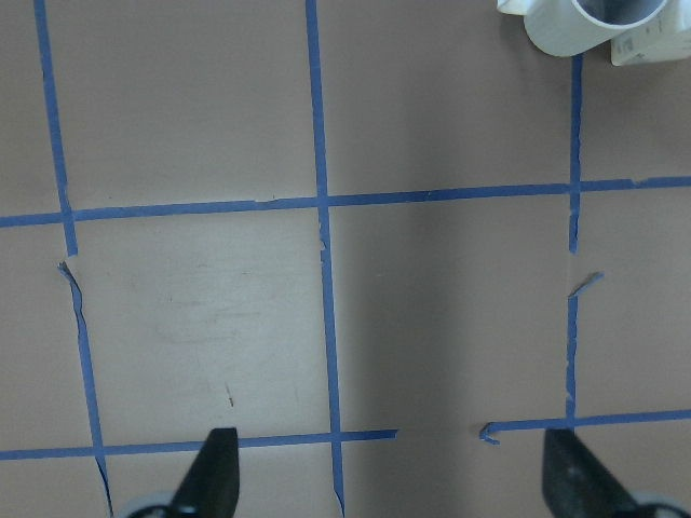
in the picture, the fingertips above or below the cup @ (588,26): below
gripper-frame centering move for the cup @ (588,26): 16.9 cm to the right, then 21.0 cm up
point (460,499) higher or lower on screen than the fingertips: lower
